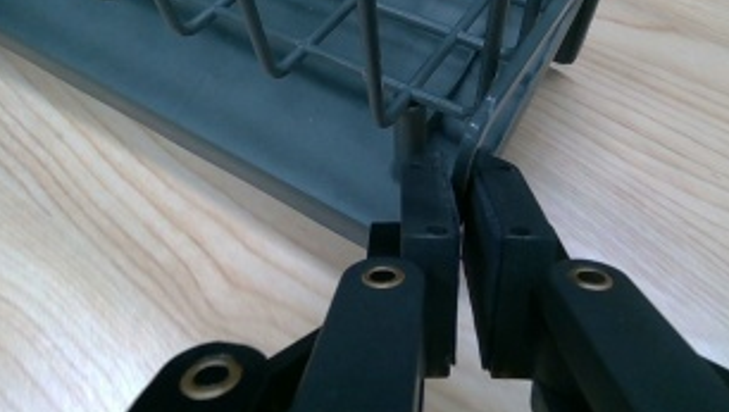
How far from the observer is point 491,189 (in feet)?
0.291

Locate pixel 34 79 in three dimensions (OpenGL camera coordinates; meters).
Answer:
(-0.117, 0.045, -0.193)

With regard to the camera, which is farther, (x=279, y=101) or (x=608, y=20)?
(x=608, y=20)

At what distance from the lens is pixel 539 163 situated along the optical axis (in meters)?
0.157

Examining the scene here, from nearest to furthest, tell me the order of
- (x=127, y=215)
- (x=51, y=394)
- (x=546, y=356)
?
1. (x=546, y=356)
2. (x=51, y=394)
3. (x=127, y=215)

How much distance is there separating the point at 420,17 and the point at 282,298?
91 mm

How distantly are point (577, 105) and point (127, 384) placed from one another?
155 millimetres

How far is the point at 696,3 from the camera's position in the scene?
180mm

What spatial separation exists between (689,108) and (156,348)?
0.178 metres

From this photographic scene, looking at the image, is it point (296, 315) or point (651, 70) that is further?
point (651, 70)

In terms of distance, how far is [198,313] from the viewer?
0.148m

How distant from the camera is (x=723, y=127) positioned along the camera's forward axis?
0.156 m

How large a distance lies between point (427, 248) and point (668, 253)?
0.328ft

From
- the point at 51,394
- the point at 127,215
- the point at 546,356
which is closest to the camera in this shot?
the point at 546,356

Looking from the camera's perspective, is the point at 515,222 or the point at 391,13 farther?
the point at 391,13

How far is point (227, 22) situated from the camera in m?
0.169

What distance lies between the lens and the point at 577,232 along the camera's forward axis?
146mm

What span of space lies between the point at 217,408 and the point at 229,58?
13.1cm

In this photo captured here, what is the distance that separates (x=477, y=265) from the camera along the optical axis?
86 millimetres

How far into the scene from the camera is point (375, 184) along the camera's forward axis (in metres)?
0.131

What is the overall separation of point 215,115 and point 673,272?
0.138 meters

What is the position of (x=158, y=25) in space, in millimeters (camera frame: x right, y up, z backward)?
(-67, 60, -173)

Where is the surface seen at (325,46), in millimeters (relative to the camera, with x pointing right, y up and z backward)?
(-12, 50, -160)
